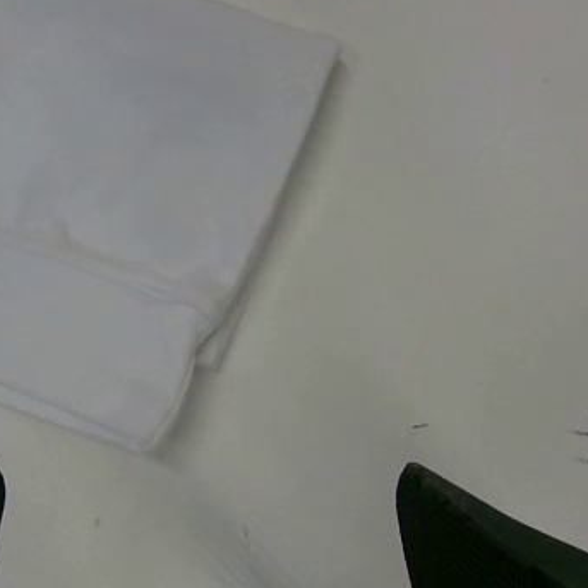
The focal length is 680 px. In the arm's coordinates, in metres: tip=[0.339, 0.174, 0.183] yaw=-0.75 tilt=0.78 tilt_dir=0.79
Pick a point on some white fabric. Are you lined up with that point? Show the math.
White fabric: at (0, 191)
Where the gripper would land if lowered straight down: (206, 397)
Error right in the image ≈ -0.094 m
Error up in the image ≈ 0.095 m
Image right, in the arm's axes = (cos(yaw), sin(yaw)) = (cos(-0.75), sin(-0.75)) = (0.732, -0.682)
Image up, in the arm's axes = (-sin(yaw), cos(yaw)) = (0.682, 0.732)
Move = error right · image right + error up · image up = -0.094 · (0.732, -0.682) + 0.095 · (0.682, 0.732) = (-0.004, 0.134) m
Target = tip + move = (0.339, 0.174) + (-0.004, 0.134) = (0.335, 0.308) m
Distance to move = √((-0.004)² + 0.134²) = 0.134 m
Lined up (within 0.02 m)? 0.134 ≥ 0.02, so no
